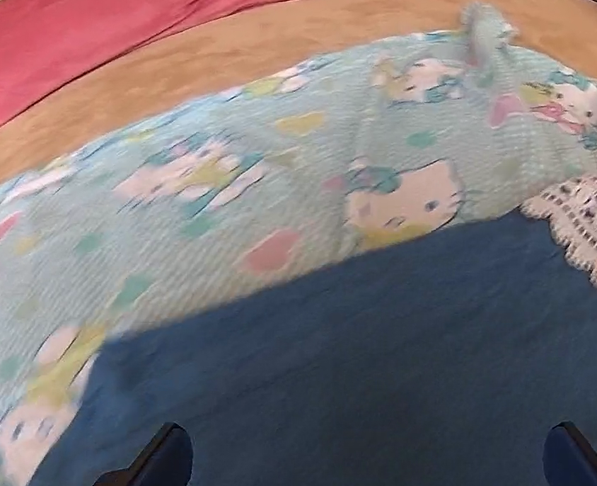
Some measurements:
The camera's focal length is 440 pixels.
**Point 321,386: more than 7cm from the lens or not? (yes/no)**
yes

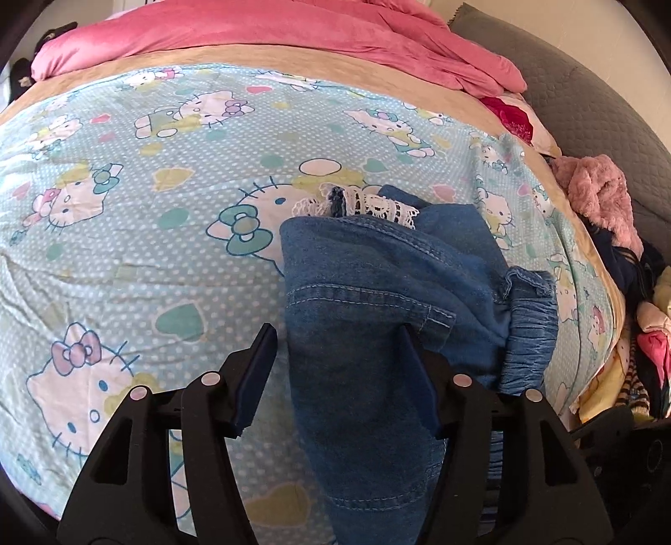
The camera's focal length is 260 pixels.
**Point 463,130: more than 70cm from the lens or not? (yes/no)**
no

